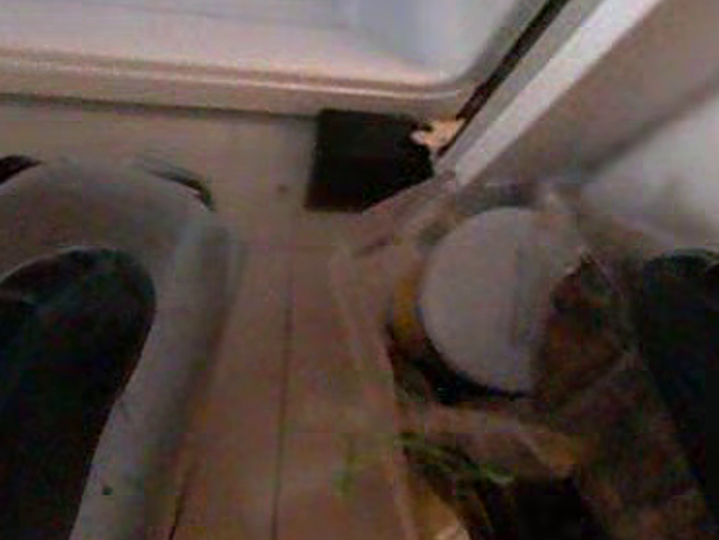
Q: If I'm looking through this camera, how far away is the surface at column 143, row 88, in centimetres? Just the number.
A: 47.3
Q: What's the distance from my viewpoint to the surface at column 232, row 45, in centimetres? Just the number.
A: 46.0
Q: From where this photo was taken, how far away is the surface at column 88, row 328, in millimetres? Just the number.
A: 85
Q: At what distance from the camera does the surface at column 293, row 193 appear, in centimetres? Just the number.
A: 49.2
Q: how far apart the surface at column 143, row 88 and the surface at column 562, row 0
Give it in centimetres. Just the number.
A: 25.7
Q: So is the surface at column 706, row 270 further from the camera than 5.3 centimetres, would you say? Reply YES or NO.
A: YES
